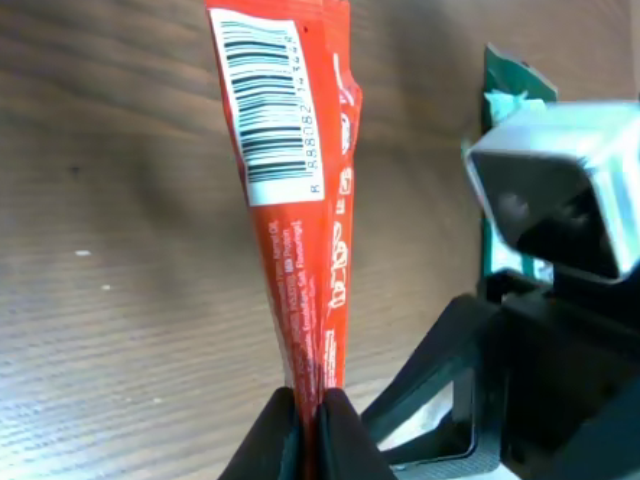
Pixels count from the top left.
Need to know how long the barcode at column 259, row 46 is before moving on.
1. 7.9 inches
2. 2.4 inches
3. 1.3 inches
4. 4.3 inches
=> 3. 1.3 inches
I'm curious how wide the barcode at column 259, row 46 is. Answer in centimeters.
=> 1.6 centimeters
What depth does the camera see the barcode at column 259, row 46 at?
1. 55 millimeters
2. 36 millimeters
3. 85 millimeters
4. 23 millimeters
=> 3. 85 millimeters
